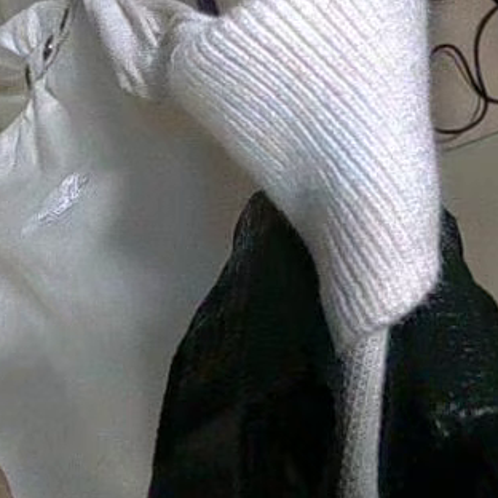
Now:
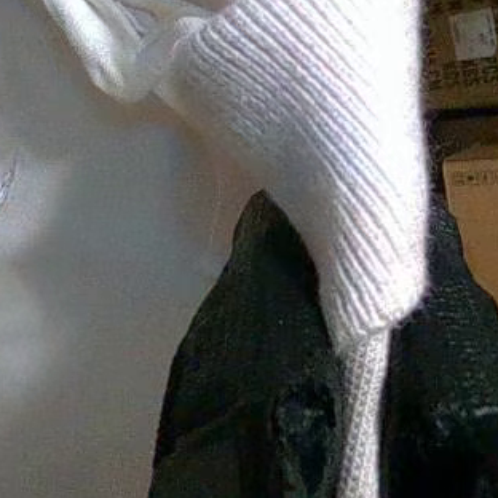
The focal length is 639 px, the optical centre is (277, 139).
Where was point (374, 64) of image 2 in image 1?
moved
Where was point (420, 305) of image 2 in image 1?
on the gripper
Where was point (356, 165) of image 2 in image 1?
moved
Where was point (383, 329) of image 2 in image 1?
moved
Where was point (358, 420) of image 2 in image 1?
moved
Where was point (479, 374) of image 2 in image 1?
on the gripper
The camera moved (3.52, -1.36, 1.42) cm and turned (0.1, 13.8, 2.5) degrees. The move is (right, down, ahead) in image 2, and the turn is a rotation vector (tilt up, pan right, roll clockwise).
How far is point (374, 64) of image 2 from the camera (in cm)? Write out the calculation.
In image 1: it moved, so can't triangulate
Estimated depth ≈ 6.1 cm
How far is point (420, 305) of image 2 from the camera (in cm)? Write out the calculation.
In image 1: it moves with the camera, so can't triangulate
Estimated depth ≈ 6.1 cm
